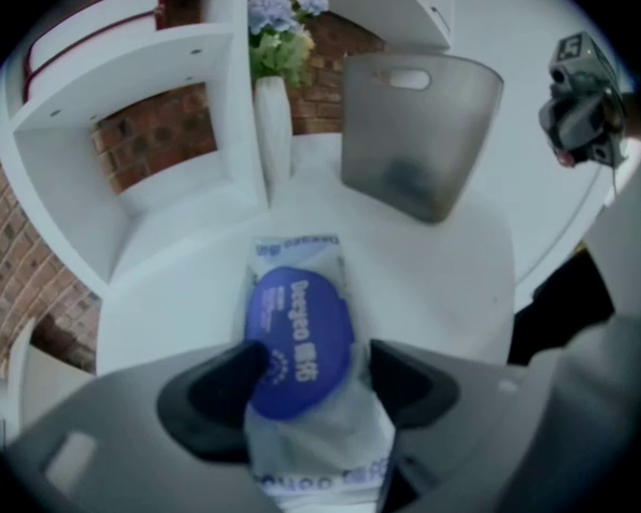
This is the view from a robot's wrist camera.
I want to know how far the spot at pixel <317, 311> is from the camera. Approx. 108 millimetres
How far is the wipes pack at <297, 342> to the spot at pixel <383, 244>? Approx. 158 millimetres
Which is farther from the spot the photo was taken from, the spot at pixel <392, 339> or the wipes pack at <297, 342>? The spot at pixel <392, 339>
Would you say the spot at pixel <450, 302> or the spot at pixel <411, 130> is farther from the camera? The spot at pixel <411, 130>
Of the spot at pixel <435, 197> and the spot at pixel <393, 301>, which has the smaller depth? The spot at pixel <393, 301>
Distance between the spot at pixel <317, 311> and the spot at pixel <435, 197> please Approx. 236 millimetres
